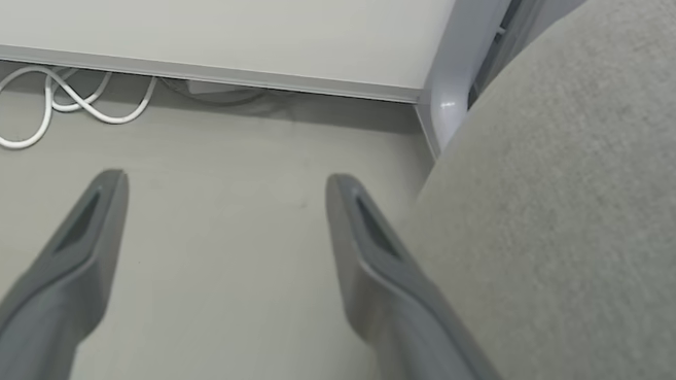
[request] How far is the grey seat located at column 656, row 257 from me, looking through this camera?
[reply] 0.152 metres
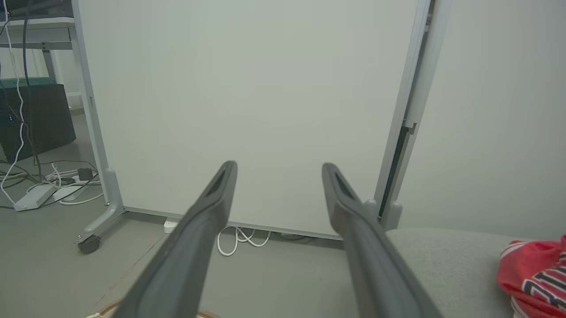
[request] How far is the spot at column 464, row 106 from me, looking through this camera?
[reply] 0.562 metres
